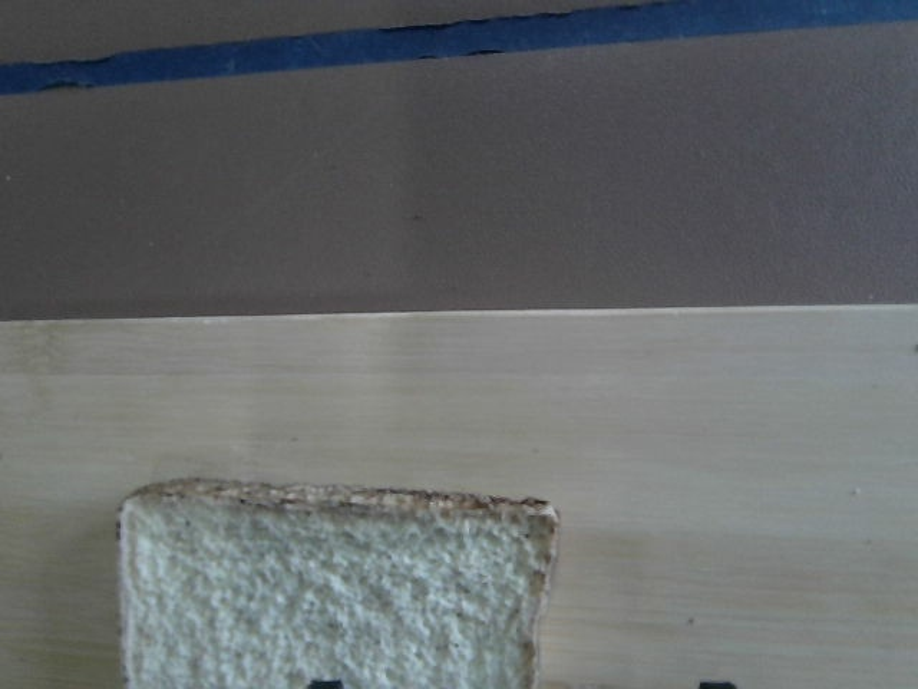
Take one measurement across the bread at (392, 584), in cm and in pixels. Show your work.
True size ≈ 11.5 cm
Edges: (121, 584), (548, 584)
Apparent size = 548 - 121 = 427 px
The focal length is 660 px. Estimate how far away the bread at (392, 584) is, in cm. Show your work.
Distance from the camera = focal length × true size / apparent size = 660 × 11.5 / 427 = 17.8 cm
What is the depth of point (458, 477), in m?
0.171
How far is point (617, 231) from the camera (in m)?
0.179
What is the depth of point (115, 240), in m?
0.202
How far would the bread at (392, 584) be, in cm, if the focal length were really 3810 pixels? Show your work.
Distance from the camera = focal length × true size / apparent size = 3810 × 11.5 / 427 = 102.6 cm
